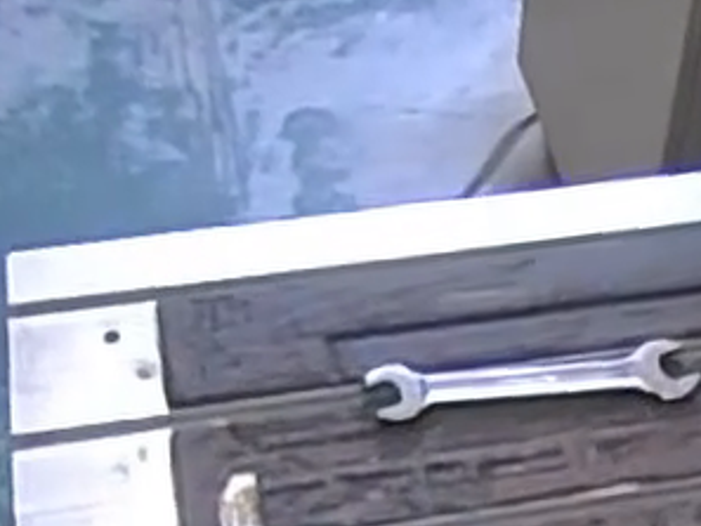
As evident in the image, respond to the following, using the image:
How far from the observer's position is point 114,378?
3.073ft

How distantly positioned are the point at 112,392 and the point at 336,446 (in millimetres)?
147

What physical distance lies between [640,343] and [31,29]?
65.59 inches

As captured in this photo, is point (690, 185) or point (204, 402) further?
point (690, 185)

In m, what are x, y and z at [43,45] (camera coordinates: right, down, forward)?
(-0.454, -0.322, 2.363)

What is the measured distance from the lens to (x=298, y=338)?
930mm

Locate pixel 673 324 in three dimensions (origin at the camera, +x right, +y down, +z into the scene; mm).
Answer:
(199, 38, 934)

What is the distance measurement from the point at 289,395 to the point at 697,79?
799mm

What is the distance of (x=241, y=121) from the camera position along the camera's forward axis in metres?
2.183

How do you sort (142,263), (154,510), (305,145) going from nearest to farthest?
(154,510) → (142,263) → (305,145)

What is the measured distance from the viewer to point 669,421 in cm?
88.7

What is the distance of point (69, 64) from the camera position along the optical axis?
233.8cm

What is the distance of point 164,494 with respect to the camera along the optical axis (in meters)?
0.862

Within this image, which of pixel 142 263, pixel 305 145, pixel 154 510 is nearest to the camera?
pixel 154 510

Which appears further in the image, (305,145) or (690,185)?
(305,145)

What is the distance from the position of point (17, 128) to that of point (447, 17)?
64.6cm

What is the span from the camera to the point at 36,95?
2.282 meters

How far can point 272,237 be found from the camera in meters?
1.003

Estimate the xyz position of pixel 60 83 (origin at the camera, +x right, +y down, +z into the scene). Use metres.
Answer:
(-0.420, -0.260, 2.302)

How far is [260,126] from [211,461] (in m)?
1.348

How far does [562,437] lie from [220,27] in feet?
5.207

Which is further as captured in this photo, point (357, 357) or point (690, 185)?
point (690, 185)

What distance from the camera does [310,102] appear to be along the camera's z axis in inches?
86.93
